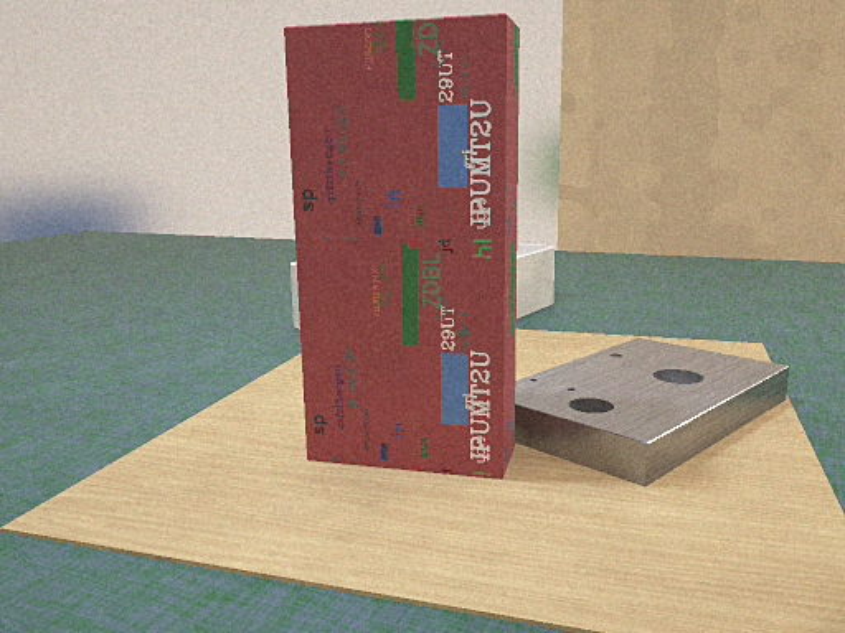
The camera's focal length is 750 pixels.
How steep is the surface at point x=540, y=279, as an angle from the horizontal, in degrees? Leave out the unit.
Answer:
90
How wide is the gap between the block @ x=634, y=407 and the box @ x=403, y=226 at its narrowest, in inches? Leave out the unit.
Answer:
0.3
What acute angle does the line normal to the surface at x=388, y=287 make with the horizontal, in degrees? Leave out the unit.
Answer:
0
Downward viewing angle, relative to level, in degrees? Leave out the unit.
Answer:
13
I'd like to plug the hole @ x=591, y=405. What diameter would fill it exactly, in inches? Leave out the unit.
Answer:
0.9
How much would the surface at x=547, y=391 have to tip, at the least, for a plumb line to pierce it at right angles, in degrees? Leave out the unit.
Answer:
0
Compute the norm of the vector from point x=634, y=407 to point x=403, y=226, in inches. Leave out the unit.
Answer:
6.2
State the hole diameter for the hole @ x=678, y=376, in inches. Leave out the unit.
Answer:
1.1
